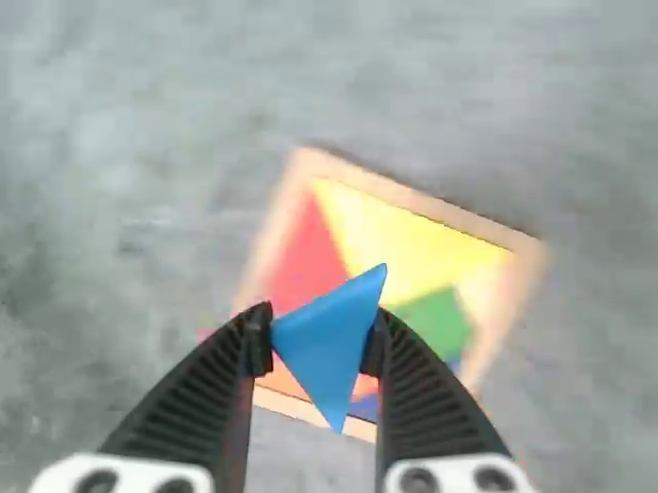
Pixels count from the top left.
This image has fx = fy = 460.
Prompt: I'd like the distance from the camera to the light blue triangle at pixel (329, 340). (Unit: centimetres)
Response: 12.1 cm

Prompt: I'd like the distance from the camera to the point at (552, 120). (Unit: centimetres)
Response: 21.1 cm

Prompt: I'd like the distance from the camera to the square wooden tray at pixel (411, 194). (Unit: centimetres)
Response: 21.6 cm

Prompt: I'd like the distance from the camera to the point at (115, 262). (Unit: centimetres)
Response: 22.3 cm

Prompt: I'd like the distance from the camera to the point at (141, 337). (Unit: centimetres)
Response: 22.9 cm

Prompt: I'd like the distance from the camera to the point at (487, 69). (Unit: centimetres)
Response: 20.8 cm

